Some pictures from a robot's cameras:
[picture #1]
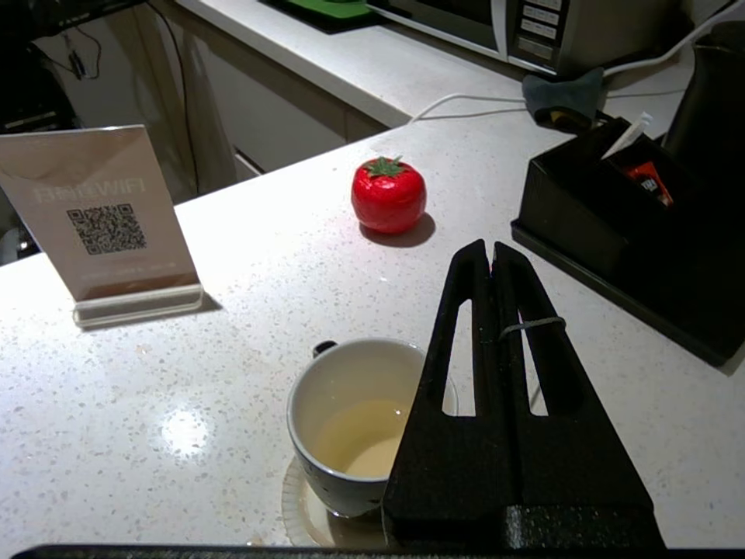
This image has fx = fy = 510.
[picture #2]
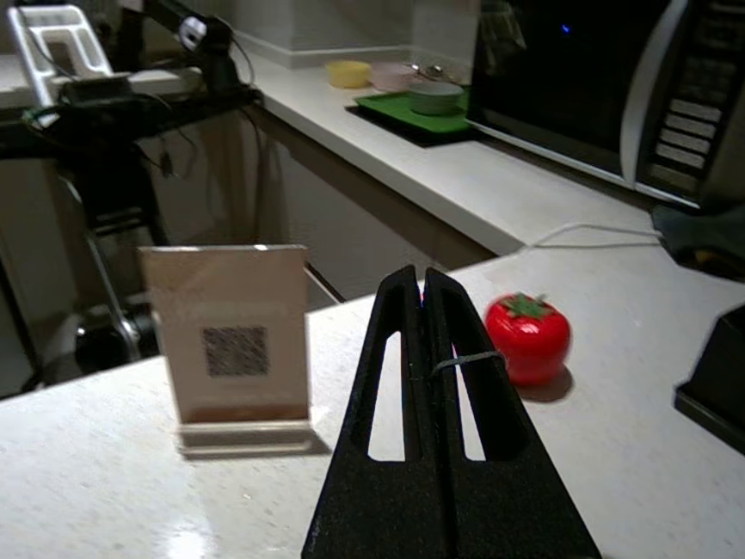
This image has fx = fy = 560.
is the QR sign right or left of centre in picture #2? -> left
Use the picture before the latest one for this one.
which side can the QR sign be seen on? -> left
